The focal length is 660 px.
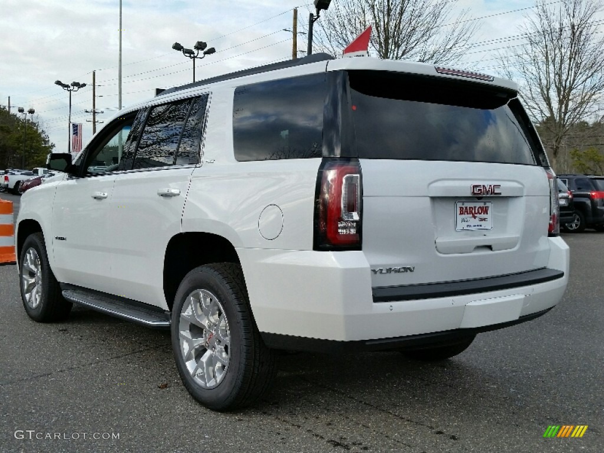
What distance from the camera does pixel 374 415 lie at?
373 centimetres

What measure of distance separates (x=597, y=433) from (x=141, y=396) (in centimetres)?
260

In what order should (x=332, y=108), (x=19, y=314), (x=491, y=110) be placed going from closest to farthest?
1. (x=332, y=108)
2. (x=491, y=110)
3. (x=19, y=314)

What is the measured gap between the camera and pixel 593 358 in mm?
5039

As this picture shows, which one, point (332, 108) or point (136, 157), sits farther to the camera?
point (136, 157)

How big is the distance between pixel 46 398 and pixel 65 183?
6.95 ft

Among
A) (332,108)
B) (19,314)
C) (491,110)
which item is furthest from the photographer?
(19,314)

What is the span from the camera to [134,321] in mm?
4367

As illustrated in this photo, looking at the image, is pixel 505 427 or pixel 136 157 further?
pixel 136 157

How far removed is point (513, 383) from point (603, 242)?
1311cm

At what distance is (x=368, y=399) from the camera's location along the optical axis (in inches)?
158

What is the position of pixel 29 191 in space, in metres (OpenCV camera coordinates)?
(-2.57, -0.33, 6.25)

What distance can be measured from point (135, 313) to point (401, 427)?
1.96 metres

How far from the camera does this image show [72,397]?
398 centimetres

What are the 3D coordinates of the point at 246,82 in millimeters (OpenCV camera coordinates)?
(-331, -852, 3934)

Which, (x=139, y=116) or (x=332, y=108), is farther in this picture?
(x=139, y=116)

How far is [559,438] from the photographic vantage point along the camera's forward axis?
11.3 ft

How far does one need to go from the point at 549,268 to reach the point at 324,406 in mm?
1608

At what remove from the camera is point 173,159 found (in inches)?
170

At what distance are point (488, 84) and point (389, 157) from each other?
0.92 m

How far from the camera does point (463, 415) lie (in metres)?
3.76

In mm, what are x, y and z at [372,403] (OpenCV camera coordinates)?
(418, 1051, 3932)

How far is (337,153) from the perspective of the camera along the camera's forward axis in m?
3.24
